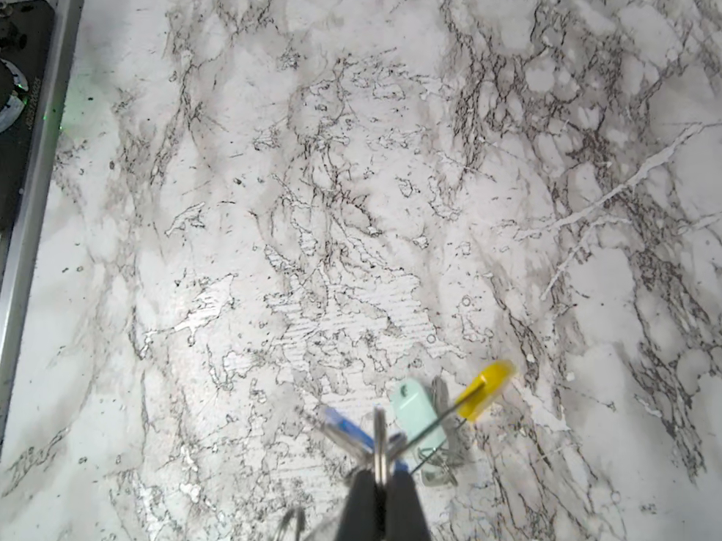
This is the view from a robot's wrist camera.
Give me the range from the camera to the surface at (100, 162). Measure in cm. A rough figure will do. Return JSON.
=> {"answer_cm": 36}
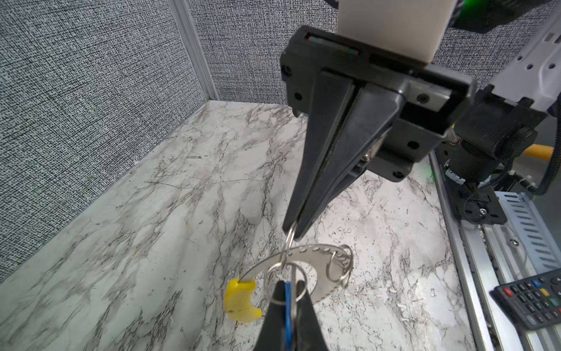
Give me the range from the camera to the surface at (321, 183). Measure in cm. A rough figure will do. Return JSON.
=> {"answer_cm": 10}
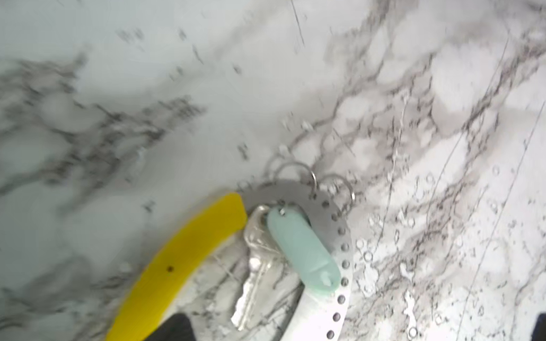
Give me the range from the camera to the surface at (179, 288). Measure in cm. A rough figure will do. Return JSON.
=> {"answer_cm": 18}
